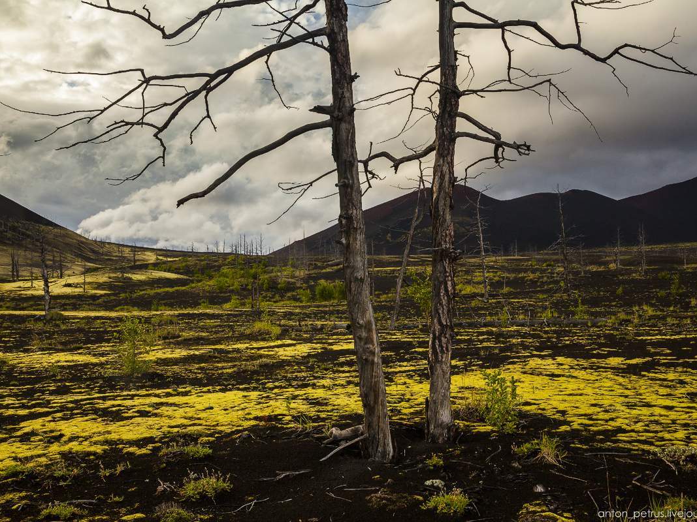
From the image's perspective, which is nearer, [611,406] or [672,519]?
[672,519]

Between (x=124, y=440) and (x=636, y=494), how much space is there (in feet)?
22.4

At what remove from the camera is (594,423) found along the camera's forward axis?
20.2 ft

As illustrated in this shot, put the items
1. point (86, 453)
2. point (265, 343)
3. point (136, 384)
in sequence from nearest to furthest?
point (86, 453), point (136, 384), point (265, 343)

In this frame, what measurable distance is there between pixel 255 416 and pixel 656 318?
19.9 metres

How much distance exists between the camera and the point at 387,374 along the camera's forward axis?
10.8 m

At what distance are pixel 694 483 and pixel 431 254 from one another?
3.57 meters

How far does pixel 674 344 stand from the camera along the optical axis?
42.7ft

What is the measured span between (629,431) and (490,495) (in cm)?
293

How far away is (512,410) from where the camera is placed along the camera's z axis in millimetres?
6310

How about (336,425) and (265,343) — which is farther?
(265,343)

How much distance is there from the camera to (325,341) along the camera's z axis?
719 inches

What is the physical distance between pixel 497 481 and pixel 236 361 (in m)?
11.1

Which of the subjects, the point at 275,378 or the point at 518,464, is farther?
the point at 275,378

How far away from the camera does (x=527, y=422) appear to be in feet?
20.6

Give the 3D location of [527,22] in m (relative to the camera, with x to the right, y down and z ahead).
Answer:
(2.02, -2.69, 4.78)

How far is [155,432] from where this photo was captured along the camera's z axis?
7104mm

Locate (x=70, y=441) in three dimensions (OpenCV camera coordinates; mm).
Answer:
(-4337, 2819, 6800)

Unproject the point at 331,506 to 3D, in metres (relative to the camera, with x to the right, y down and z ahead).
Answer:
(-0.16, 2.29, 4.00)

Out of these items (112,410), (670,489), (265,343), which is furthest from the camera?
(265,343)

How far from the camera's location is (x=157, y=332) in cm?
2118

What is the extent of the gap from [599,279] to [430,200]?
44980 mm

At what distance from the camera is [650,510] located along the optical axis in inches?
130
